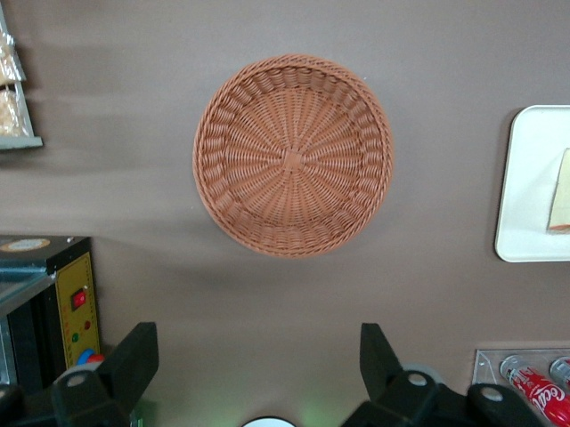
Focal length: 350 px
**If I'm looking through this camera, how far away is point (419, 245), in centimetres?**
60 centimetres.

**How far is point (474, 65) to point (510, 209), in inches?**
10 inches.

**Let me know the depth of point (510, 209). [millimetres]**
592 millimetres.

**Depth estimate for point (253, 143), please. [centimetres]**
54 centimetres.

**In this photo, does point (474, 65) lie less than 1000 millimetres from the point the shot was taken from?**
Yes.

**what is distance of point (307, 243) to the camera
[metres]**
0.55 metres.

